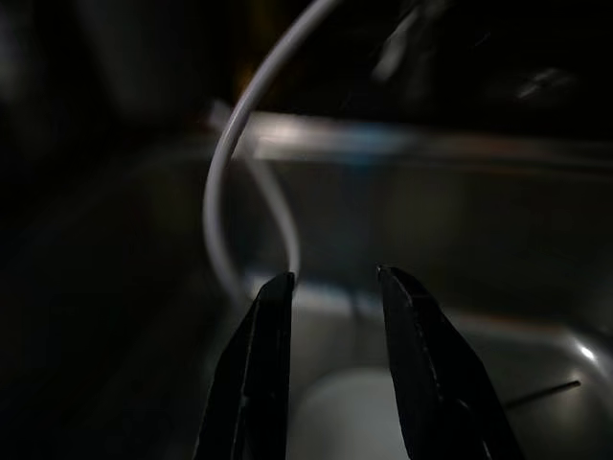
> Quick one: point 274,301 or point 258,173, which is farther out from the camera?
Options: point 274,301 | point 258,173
point 258,173
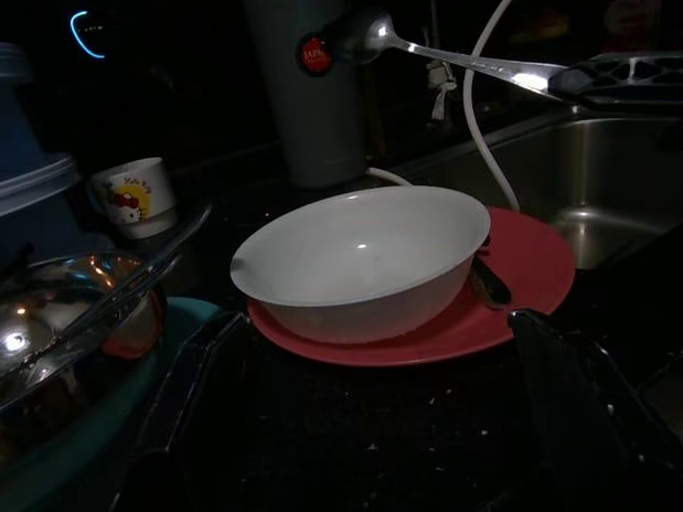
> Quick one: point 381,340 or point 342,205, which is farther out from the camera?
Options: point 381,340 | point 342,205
point 342,205
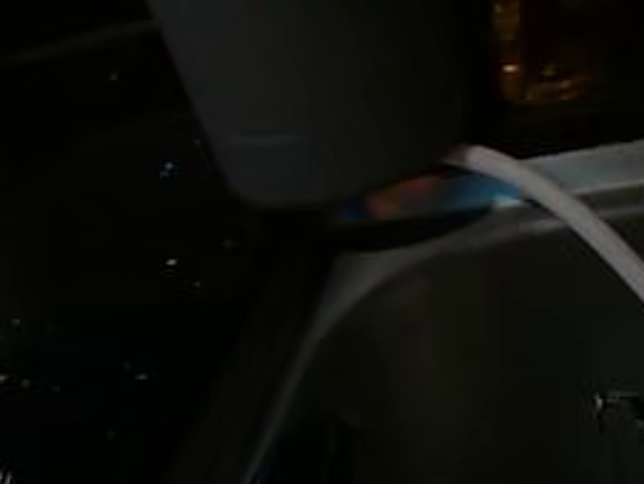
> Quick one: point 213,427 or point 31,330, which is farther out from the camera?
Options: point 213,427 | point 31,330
point 31,330
